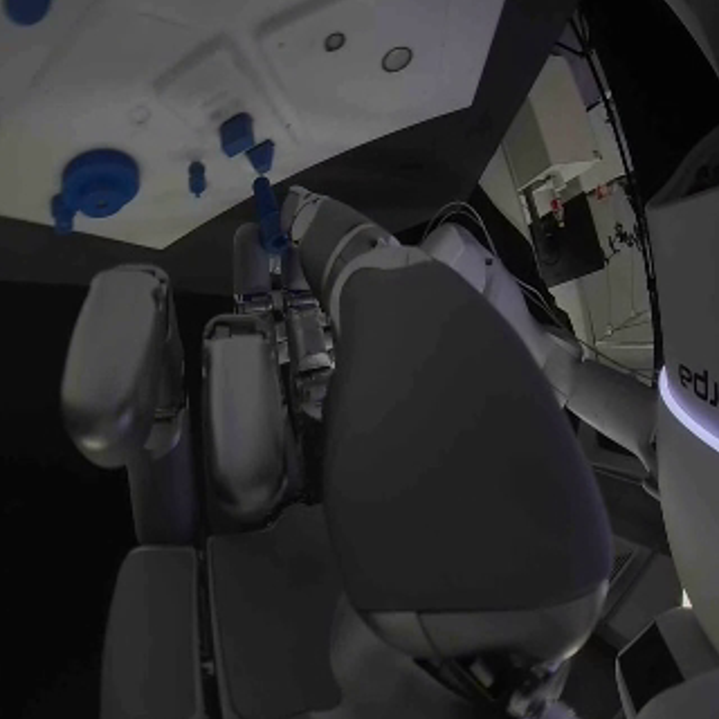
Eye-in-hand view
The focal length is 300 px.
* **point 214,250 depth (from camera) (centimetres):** 39.2
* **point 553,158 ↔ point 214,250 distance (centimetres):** 152.5
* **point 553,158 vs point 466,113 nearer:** point 466,113
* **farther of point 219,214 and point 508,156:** point 508,156
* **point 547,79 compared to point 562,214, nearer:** point 547,79
